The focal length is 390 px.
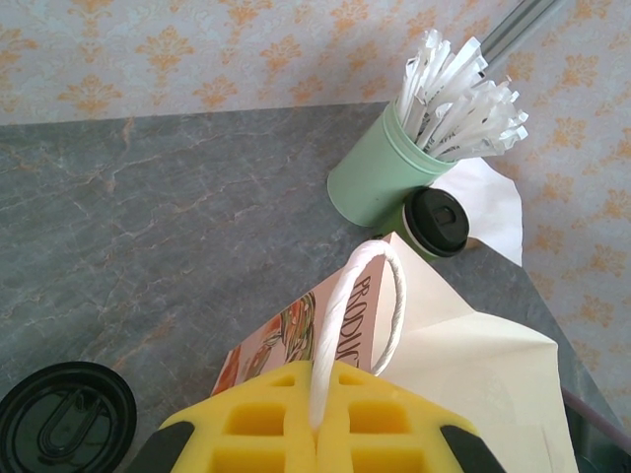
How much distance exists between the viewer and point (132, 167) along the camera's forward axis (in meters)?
0.429

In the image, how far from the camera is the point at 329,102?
0.633 metres

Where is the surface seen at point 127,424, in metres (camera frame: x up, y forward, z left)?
(-0.141, 0.290, 0.138)

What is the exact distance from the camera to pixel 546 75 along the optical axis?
64.1 centimetres

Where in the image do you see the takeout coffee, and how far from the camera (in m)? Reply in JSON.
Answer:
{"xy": [436, 222], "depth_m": 0.426}

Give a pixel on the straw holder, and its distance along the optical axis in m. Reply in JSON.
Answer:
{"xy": [380, 181], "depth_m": 0.473}

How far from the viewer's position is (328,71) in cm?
55.4

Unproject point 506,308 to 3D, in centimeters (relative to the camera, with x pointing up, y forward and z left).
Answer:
(-11.4, 61.5, -31.2)

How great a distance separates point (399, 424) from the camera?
0.069m

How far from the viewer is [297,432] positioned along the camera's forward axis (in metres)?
0.062

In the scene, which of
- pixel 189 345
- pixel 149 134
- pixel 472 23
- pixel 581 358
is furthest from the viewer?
pixel 581 358

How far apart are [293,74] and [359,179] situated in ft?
0.571

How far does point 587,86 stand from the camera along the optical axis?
0.602 meters

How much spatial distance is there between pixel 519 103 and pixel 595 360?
0.478m

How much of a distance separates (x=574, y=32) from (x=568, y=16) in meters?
0.026

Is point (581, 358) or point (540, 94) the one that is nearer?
point (540, 94)

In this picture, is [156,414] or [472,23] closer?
[156,414]

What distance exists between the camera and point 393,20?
0.519 m

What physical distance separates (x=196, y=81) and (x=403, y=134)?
0.248 m
